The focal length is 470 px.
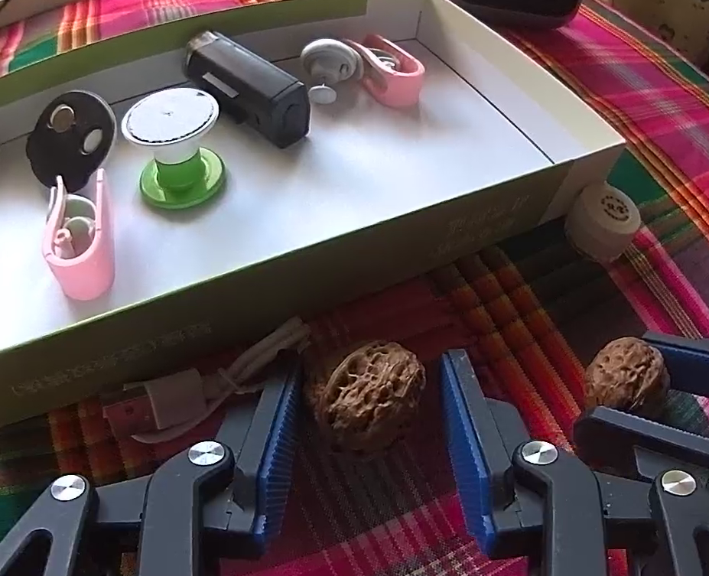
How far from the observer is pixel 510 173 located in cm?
18.5

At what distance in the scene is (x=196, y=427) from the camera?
0.117 metres

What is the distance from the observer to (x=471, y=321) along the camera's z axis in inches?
5.74

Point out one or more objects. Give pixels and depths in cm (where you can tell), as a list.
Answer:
- white cable (210, 382)
- green-and-white spool (176, 152): 14.3 cm
- black disc (70, 133): 15.2 cm
- black block (248, 87): 16.5 cm
- grey knob (329, 64): 19.3 cm

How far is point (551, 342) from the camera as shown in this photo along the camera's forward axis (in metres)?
0.144

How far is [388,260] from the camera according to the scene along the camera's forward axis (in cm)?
13.3

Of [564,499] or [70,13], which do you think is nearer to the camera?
[564,499]

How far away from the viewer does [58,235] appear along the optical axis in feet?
0.423

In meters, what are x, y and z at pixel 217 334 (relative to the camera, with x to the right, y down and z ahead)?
(-0.036, 0.013, 0.121)

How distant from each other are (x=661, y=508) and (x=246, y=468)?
0.073 meters

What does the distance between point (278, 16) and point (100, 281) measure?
0.149 metres

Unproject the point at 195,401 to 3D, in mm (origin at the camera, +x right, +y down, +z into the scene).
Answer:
(-40, 29, 111)

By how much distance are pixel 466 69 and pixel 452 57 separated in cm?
1.3

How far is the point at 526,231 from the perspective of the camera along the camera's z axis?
16.9cm

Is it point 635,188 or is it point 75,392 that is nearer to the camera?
point 75,392

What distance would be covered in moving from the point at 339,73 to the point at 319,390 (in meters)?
0.150

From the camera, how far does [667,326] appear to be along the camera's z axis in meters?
0.150

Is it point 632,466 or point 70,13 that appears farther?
point 70,13
